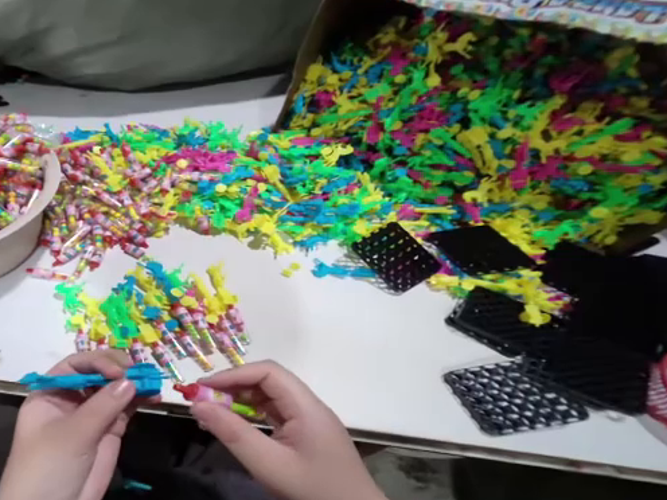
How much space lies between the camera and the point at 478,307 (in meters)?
0.599

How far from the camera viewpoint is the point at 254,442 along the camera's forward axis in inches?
7.89

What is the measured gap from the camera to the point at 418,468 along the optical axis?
1.035m

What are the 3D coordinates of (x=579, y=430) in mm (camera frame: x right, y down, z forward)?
(223, 240, 524)

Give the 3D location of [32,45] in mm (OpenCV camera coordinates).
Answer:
(-458, -445, 608)

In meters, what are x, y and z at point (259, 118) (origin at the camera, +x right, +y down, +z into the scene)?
(-0.137, -0.316, 0.832)

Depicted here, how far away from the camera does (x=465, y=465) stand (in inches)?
41.04

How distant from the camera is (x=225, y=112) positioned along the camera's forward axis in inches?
32.22

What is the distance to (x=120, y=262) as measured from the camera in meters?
0.462

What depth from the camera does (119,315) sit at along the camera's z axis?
39.7 centimetres

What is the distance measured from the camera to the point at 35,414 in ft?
0.560

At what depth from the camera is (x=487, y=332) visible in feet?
1.905

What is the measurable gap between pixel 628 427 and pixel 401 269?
291 millimetres
